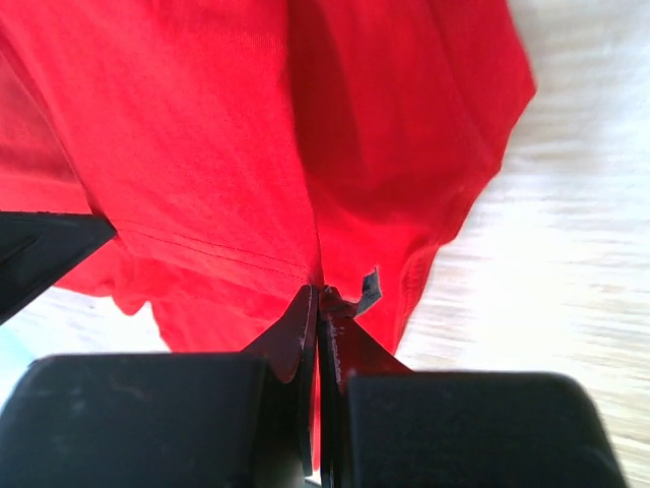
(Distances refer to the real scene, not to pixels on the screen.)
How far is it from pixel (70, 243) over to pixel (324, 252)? Around 137 millimeters.
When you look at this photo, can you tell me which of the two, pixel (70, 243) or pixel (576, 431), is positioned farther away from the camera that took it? Probably pixel (70, 243).
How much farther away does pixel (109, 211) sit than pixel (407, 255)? Depth difference is 49 millimeters.
